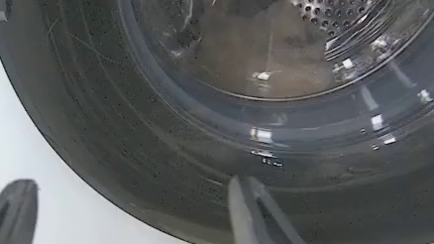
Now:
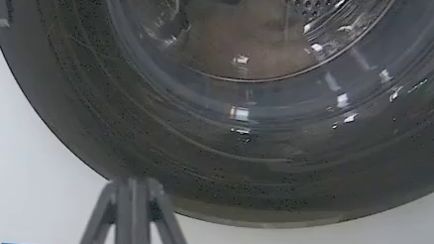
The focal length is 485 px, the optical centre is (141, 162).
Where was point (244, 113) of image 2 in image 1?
[265, 134]
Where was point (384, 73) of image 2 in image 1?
[424, 94]
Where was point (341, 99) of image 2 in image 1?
[375, 121]
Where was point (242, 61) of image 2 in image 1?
[262, 78]
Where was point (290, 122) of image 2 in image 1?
[309, 146]
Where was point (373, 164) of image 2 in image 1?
[400, 198]
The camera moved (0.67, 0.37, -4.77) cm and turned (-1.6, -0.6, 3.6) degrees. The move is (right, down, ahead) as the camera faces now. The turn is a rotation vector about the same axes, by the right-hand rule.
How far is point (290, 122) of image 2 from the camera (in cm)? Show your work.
Same point in image 1: (309, 146)
Lens distortion: small
Without the rotation = (309, 146) rotated by (1.6, 0.6, -3.6) degrees = (313, 122)
Shift in x = 313 - 290 = 23 px
Pixels from centre = 313 - 141 = 172 px
Depth = (focal length × move right - pixels from centre × move ahead) / shift = (485 × 0.67 - 172 × (-4.77)) / 23 = (324.95 - (-820.44)) / 23 = 1145.39 / 23 = 49.8 cm
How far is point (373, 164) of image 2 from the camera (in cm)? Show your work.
Same point in image 1: (400, 198)
Lens distortion: small
Without the rotation = (400, 198) rotated by (1.6, 0.6, -3.6) degrees = (408, 168)
Shift in x = 408 - 373 = 35 px
Pixels from centre = 408 - 141 = 267 px
Depth = (focal length × move right - pixels from centre × move ahead) / shift = (485 × 0.67 - 267 × (-4.77)) / 35 = (324.95 - (-1273.59)) / 35 = 1598.54 / 35 = 45.7 cm
